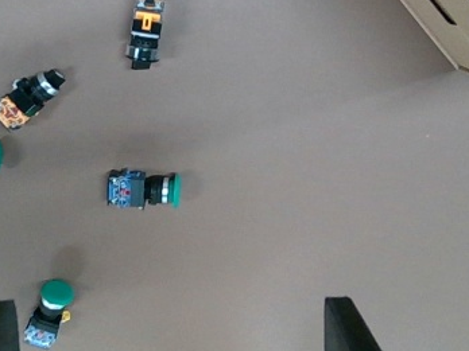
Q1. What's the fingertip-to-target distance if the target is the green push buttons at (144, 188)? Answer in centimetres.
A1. The green push buttons at (144, 188) are 40.9 centimetres away.

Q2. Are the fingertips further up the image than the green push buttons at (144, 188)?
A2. No.

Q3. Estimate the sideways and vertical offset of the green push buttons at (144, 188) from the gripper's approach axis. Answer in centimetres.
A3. The in-plane displacement from the gripper axis to the green push buttons at (144, 188) amounts to 5.3 centimetres to the left and 6.5 centimetres down.

